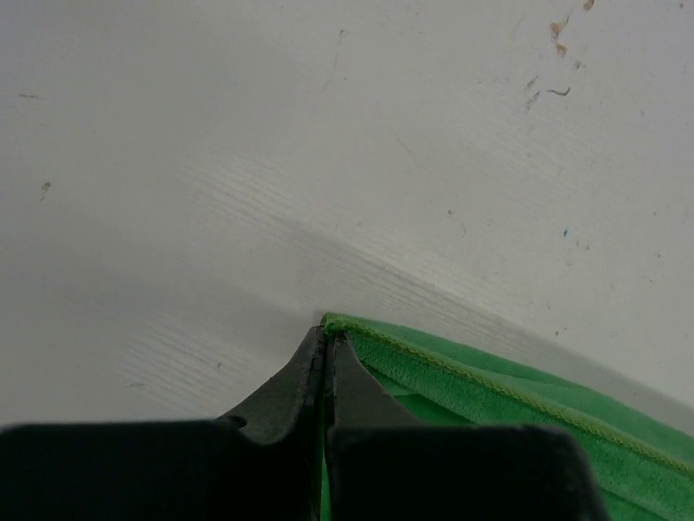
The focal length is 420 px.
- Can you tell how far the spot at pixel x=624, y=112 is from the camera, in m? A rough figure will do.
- The spot at pixel x=624, y=112 sits about 0.28 m away.
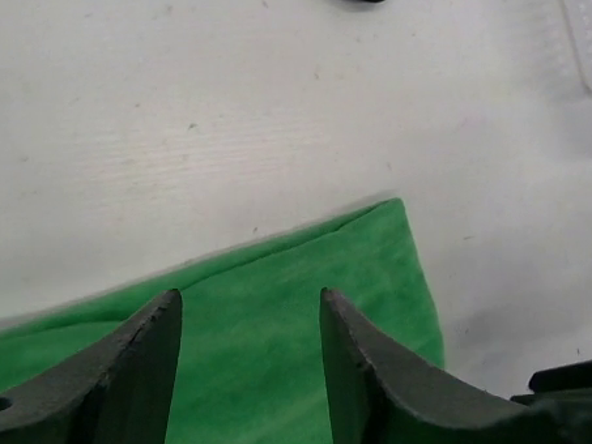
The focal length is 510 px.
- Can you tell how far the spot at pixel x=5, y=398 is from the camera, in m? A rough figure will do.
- The spot at pixel x=5, y=398 sits about 0.07 m away.
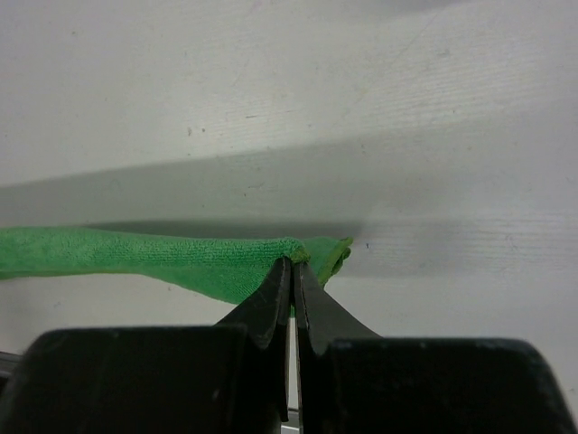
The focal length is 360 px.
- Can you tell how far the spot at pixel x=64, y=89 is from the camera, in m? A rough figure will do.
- The spot at pixel x=64, y=89 sits about 0.36 m away.
